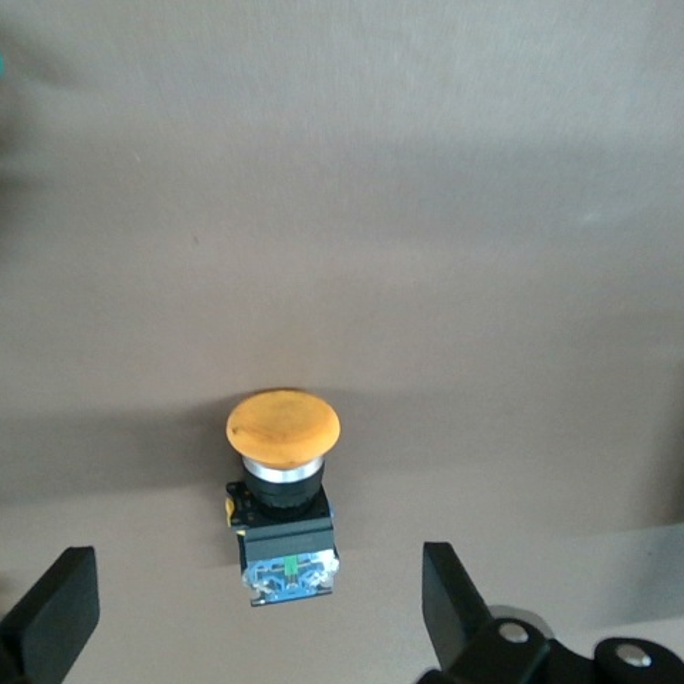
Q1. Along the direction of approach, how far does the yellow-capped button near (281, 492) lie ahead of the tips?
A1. 2.8 centimetres

